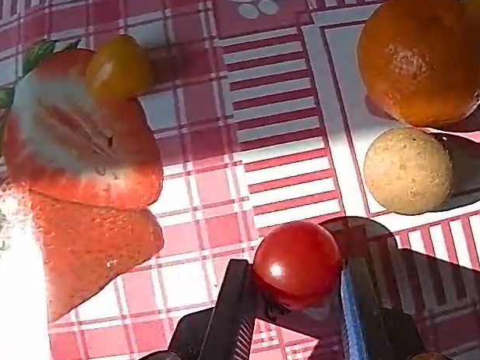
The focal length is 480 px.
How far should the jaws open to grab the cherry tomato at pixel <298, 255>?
0.02m.
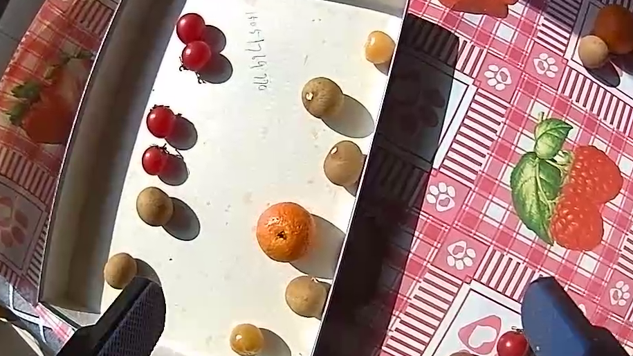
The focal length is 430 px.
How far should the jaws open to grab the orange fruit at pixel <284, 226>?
0.03m.
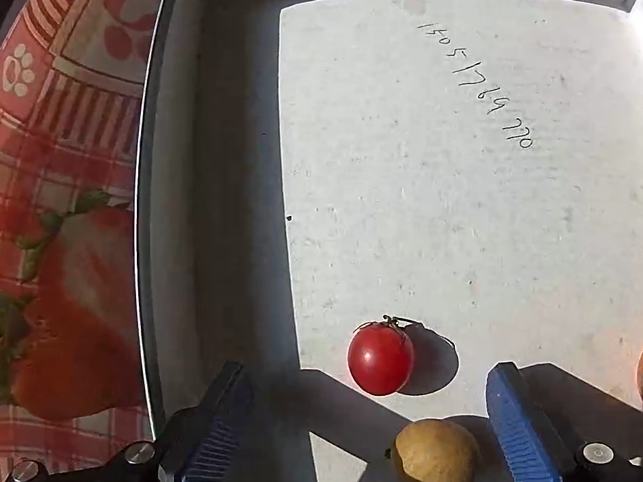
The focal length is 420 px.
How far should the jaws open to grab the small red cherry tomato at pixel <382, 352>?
0.02m.
